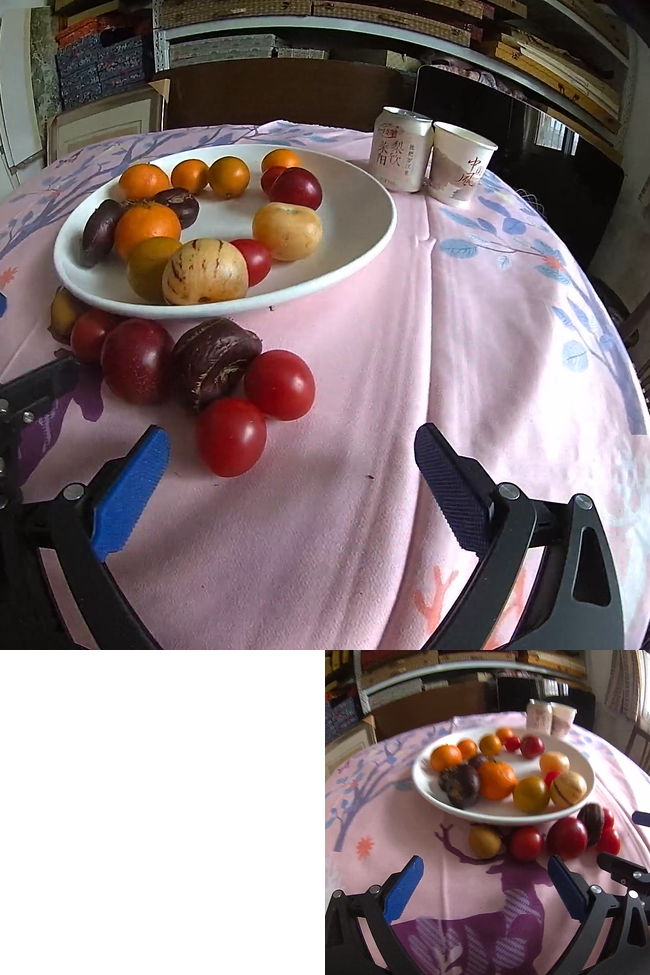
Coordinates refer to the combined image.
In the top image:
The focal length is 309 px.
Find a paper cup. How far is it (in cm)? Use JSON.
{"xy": [461, 164], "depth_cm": 23.9}
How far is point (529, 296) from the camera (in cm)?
18.7
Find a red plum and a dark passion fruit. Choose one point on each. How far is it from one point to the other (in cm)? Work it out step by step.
Red plum: pixel (137, 359), depth ≈ 11.7 cm
Dark passion fruit: pixel (213, 361), depth ≈ 11.6 cm
Offset across the image ≈ 3.4 cm
Depth offset = 11.7 − 11.6 = 0.1 cm
Straight-line distance = √(offset across the image² + depth offset²) = √(3.4² + 0.1²) = 3.4 cm
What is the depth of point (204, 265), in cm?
12.2
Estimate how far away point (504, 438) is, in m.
0.124
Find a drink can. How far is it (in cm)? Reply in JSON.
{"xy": [400, 150], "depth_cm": 25.2}
